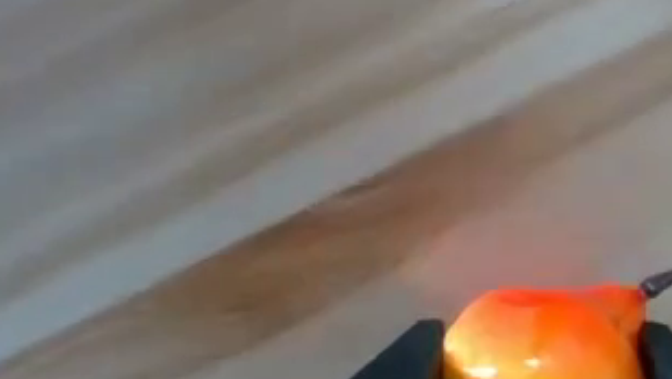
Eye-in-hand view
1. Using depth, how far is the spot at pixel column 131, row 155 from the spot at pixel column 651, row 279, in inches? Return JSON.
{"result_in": 3.3}
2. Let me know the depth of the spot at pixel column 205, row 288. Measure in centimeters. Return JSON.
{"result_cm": 10.8}
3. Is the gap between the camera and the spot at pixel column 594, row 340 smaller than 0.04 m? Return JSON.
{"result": false}
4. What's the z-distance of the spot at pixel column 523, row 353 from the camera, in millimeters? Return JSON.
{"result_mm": 83}
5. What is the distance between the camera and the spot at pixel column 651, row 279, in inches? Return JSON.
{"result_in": 4.4}
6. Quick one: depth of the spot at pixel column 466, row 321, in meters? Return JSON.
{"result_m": 0.090}
